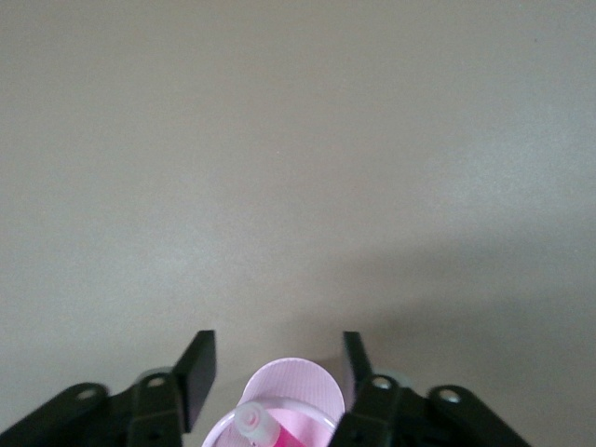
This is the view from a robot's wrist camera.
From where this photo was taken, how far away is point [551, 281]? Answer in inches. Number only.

11.1

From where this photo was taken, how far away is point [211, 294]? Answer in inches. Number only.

11.7

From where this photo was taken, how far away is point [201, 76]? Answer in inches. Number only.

12.4

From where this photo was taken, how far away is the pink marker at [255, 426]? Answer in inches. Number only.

7.1

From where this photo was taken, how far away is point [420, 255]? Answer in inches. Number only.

11.4

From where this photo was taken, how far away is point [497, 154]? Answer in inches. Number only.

11.5

